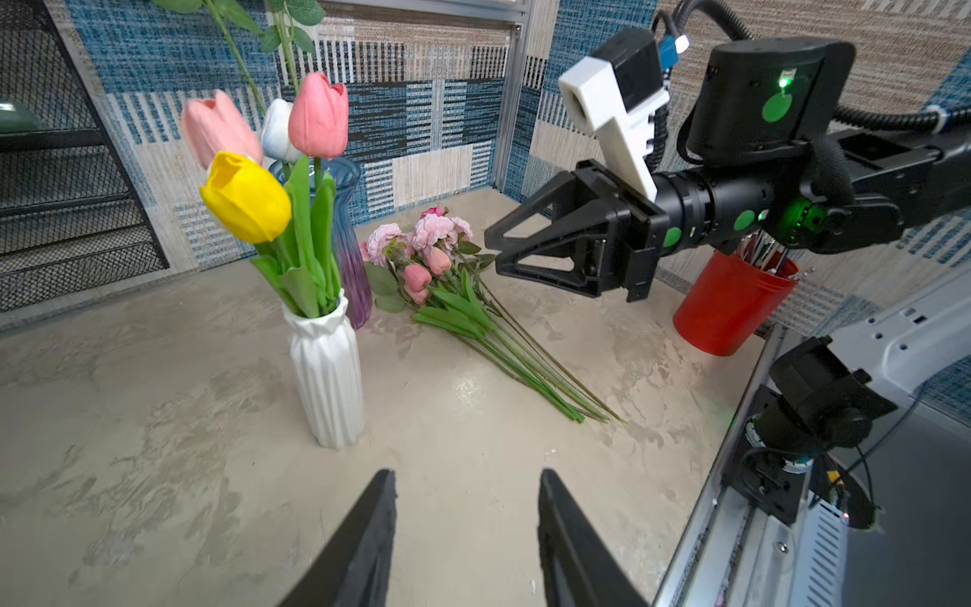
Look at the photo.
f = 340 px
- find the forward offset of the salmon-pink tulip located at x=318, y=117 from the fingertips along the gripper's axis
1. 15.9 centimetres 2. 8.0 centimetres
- 1
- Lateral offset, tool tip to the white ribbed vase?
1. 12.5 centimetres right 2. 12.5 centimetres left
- 2
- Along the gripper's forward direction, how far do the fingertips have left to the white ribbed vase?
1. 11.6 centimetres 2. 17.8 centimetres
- 2
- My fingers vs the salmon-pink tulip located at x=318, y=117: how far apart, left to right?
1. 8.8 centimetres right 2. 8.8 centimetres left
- 2
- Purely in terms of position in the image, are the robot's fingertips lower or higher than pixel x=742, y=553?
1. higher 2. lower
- 1
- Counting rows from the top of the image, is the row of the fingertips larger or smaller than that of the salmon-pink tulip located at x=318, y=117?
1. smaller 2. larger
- 2
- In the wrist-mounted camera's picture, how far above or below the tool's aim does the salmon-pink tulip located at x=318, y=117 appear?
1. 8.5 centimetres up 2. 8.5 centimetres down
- 1
